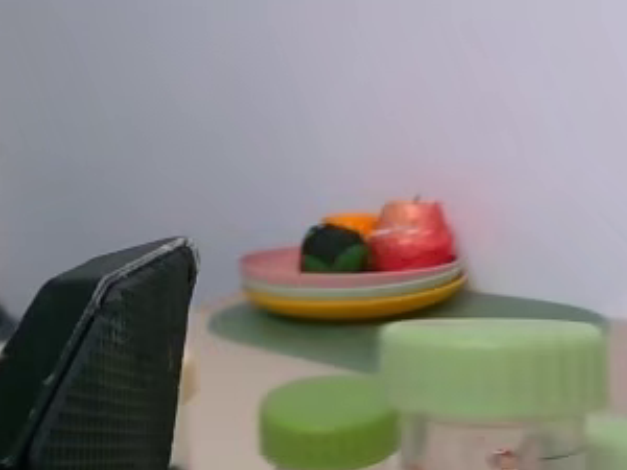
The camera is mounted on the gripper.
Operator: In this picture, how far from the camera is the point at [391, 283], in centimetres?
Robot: 65.4
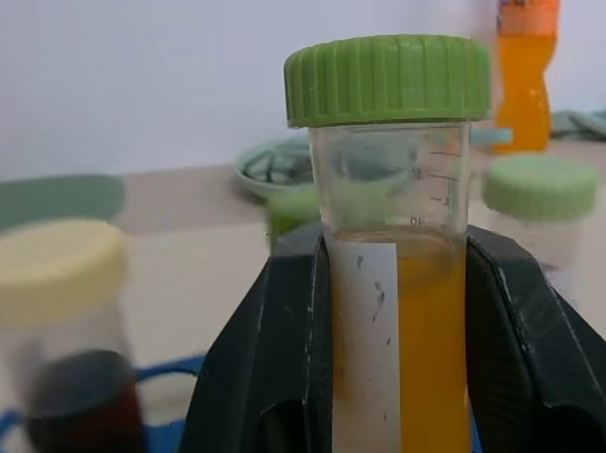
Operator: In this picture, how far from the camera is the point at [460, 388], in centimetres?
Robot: 8.6
